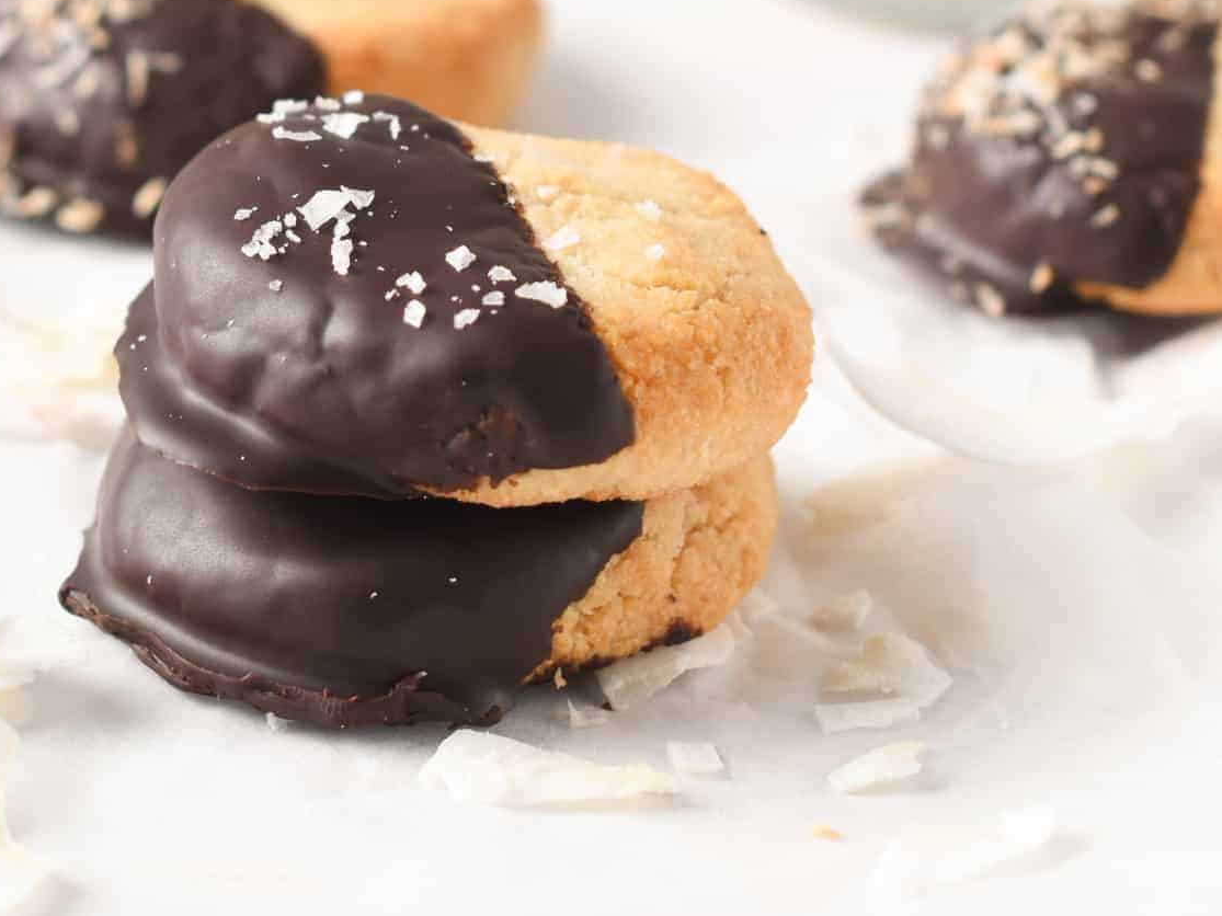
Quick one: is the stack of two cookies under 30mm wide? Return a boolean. false
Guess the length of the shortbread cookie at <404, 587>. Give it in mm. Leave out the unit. 52
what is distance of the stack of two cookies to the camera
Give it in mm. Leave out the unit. 300
